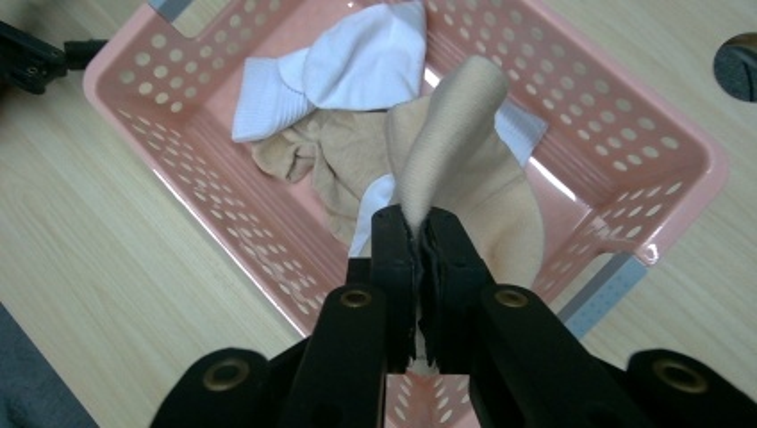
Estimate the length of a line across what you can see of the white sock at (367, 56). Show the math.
Actual size: about 8.1 cm
Endpoints: (307, 56), (424, 56)
Size in pixels = 424 - 307 = 117 px
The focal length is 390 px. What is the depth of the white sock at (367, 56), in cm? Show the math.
Depth = focal length * actual size / size in pixels = 390 * 8.1 / 117 = 27.0 cm
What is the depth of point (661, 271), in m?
0.257
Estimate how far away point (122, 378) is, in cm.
29.5
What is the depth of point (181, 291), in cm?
29.6
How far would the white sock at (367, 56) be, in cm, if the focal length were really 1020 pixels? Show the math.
Depth = focal length * actual size / size in pixels = 1020 * 8.1 / 117 = 70.6 cm
